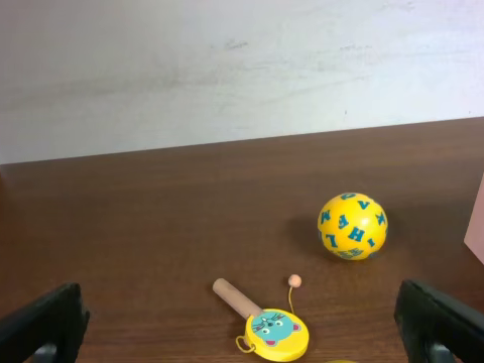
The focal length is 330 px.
width (the yellow ball) - 64 mm
depth to the yellow ball - 298 mm
